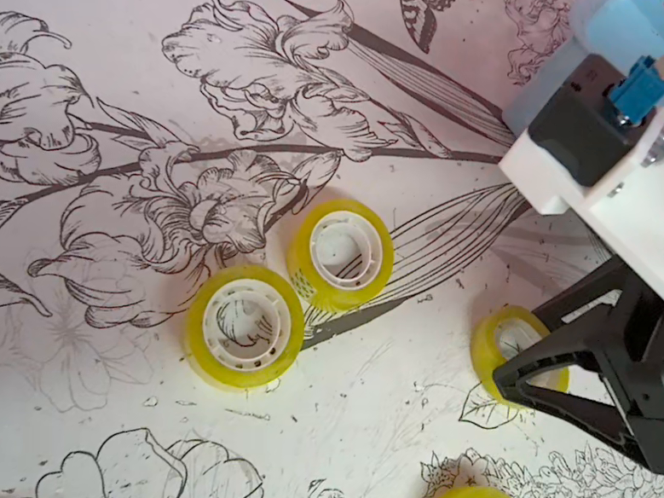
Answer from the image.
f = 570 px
Query: From this photo, how wide is the big yellow tape roll at [243, 325]?
A: 1.2 inches
B: 1.8 inches
Result: B
Query: How far from the camera would you say the big yellow tape roll at [243, 325] is?
A: 5.5 inches
B: 9.9 inches
Result: B
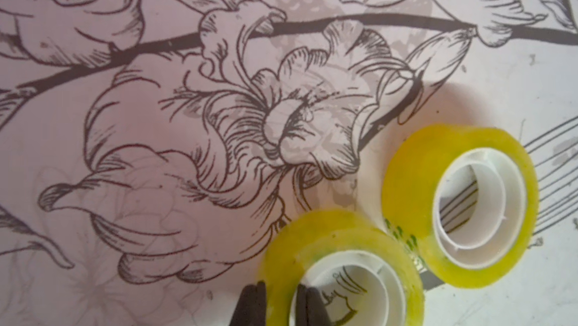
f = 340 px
Query: How far from the camera would you say the big yellow tape roll at [460, 193] is?
A: 3.2 inches
B: 4.9 inches
C: 7.4 inches
D: 2.1 inches
Result: B
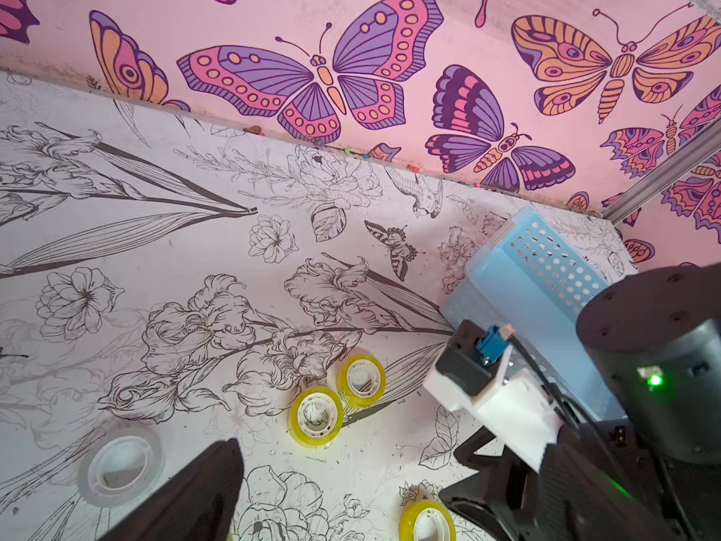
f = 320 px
Query: How far from the camera would you say the big yellow tape roll at [362, 376] is?
A: 6.7 inches
B: 3.4 inches
C: 13.4 inches
D: 1.7 inches
Result: C
